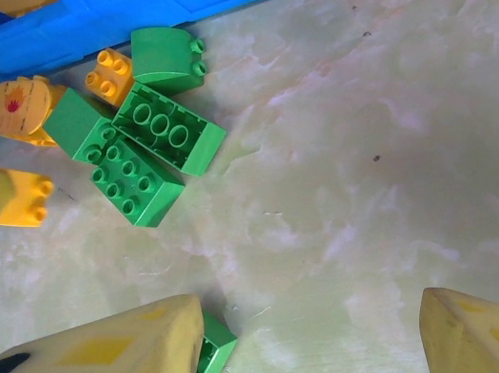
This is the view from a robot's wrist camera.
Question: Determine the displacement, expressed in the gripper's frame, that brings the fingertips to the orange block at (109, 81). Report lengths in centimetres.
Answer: 12.6 cm to the left, 2.2 cm up, 16.6 cm forward.

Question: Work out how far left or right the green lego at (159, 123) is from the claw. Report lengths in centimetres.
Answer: 8.8 cm to the left.

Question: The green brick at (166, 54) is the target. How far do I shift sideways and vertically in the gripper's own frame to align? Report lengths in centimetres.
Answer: 8.4 cm to the left, 4.0 cm up.

